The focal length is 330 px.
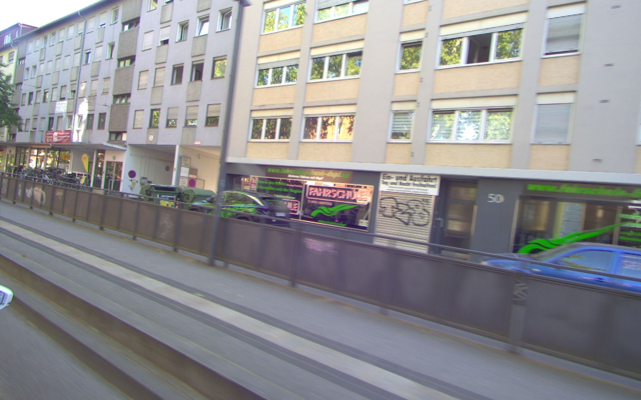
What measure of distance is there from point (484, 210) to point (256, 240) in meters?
9.45

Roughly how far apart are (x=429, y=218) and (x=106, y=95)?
2692 cm

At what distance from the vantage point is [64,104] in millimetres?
30352

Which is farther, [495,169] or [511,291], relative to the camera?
[495,169]

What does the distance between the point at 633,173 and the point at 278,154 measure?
13.4 meters

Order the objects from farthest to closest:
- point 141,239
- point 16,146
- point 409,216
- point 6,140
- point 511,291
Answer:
point 6,140 > point 16,146 > point 409,216 > point 141,239 > point 511,291

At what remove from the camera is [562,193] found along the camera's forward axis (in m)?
10.6

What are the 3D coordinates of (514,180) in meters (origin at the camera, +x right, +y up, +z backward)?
(6.64, 0.94, -11.34)

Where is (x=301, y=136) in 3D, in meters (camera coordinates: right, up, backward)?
(-0.98, 3.38, -16.01)

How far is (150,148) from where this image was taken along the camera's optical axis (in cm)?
2505

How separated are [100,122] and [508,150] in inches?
1160

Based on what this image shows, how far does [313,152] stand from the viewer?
15586 millimetres

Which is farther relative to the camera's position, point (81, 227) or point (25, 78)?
point (25, 78)

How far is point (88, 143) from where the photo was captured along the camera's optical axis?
2448 centimetres

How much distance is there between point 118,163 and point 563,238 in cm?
2760

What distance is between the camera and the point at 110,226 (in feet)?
25.1

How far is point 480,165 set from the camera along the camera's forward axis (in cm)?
1184

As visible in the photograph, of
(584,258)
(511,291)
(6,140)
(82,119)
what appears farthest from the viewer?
(6,140)

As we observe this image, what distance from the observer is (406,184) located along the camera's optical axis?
1326 centimetres

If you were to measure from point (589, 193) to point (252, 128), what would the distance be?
1476 centimetres

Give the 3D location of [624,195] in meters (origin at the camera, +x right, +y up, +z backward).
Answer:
(9.06, 0.40, -9.87)

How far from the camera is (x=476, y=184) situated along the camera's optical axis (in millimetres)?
12942

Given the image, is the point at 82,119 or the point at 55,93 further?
the point at 55,93
